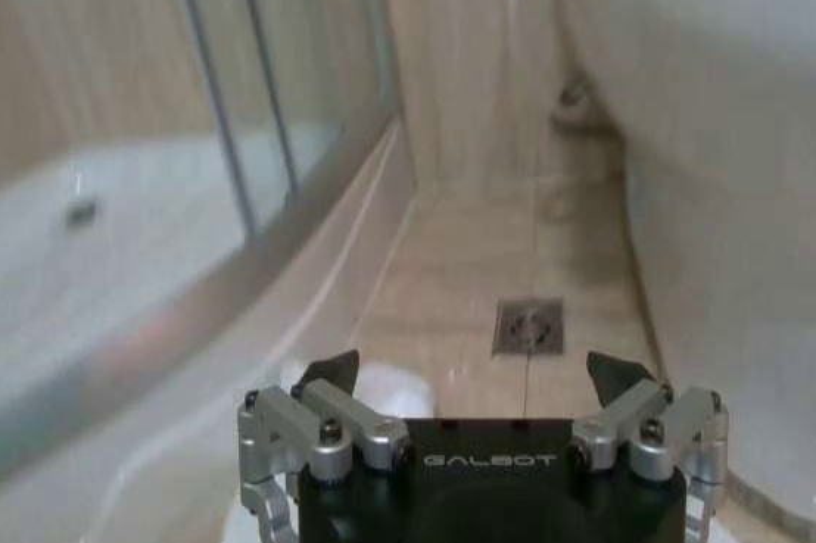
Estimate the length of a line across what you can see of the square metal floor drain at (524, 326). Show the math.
Physical size ≈ 9.4 cm
Edges: (497, 326), (563, 326)
Size in the image = 563 − 497 = 66 px
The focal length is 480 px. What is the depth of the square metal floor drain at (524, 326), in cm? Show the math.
Distance = focal length × physical size / size in the image = 480 × 9.4 / 66 = 68.4 cm
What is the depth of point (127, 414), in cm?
48.3
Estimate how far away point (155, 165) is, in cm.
103.1
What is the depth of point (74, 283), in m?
0.730
